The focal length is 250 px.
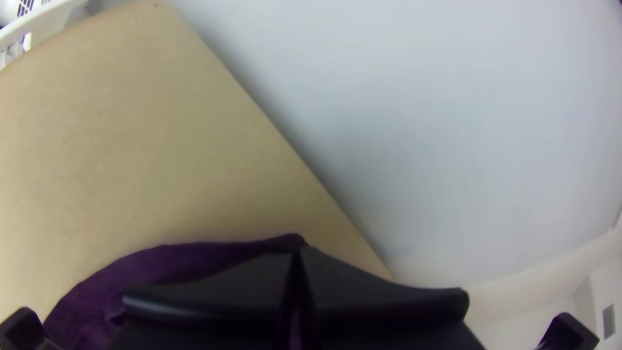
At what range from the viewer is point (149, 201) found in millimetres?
199

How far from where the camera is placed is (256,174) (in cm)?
33.7

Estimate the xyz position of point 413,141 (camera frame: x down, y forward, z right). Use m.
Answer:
(-0.083, 0.576, 0.252)

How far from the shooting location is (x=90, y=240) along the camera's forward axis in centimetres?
13.9

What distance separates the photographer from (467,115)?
19.20 inches

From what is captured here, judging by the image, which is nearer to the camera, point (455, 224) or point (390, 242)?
point (455, 224)

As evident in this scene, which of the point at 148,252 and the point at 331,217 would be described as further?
the point at 331,217

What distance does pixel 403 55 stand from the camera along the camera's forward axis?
0.44 metres

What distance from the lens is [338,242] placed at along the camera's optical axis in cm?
46.3

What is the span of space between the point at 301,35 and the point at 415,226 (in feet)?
2.21

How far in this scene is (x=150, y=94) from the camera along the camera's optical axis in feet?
0.75

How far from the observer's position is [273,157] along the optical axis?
1.245 ft

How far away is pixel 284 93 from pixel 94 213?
0.49m

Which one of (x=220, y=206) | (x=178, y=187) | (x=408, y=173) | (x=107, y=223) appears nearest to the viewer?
(x=107, y=223)

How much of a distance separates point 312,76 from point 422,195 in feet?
1.48

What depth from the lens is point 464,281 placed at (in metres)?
0.96

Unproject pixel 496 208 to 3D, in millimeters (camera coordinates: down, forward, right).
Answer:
(97, 632, 600)

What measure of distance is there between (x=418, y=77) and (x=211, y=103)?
1.352 ft

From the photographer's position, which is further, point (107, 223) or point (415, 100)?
point (415, 100)

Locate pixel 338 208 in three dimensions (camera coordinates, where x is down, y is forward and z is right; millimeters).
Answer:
(69, 504, 57)

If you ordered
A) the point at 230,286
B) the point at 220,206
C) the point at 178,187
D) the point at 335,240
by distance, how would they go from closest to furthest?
the point at 230,286
the point at 178,187
the point at 220,206
the point at 335,240

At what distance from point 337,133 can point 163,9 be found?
18.73 inches

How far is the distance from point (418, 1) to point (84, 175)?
565mm
